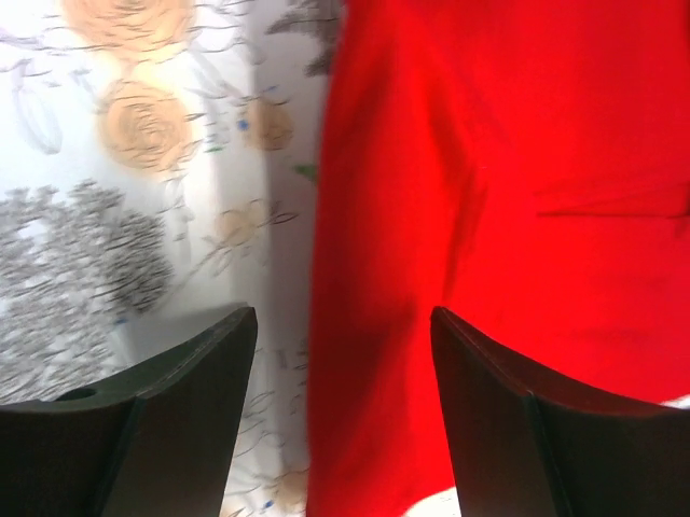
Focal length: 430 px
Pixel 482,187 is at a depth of 6.9 inches.
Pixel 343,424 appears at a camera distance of 6.1 inches.
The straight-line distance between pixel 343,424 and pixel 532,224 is 4.9 inches.
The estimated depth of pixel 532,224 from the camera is 7.7 inches.
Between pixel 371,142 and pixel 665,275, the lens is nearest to pixel 371,142.
